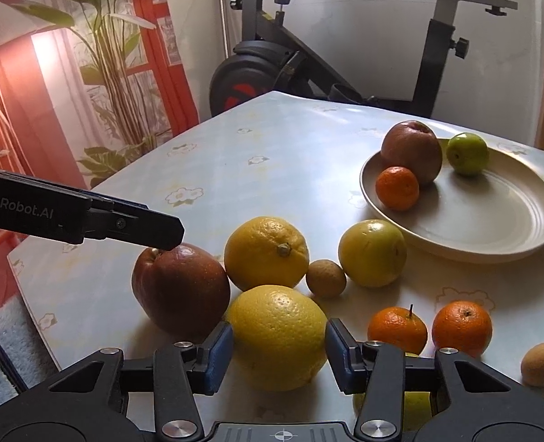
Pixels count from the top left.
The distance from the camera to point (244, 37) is 100 centimetres.
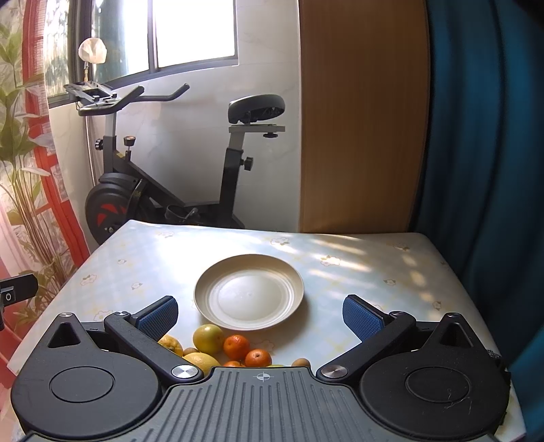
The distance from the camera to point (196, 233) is 66 centimetres.
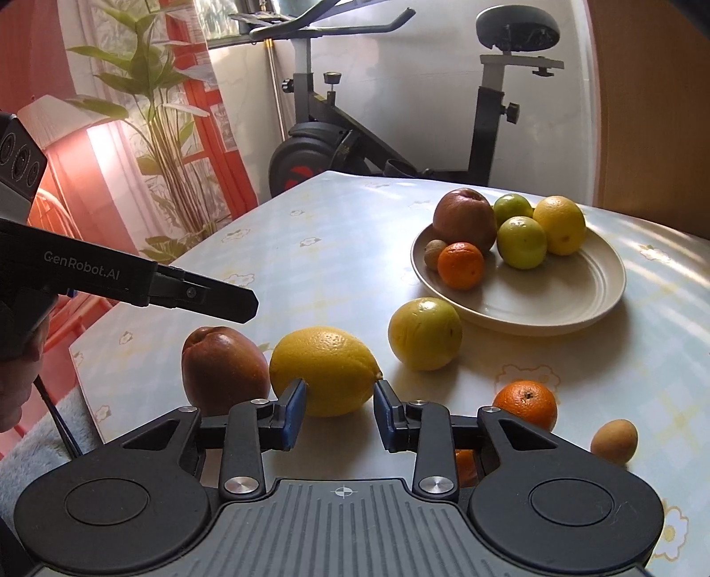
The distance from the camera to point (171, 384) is 25 centimetres.
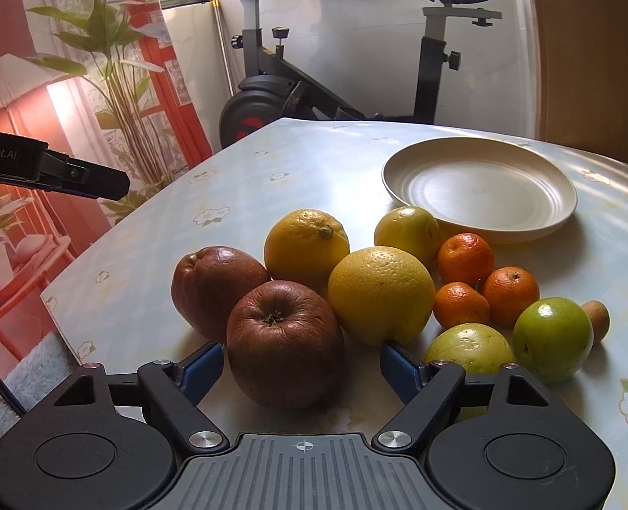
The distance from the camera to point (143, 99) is 68 centimetres.
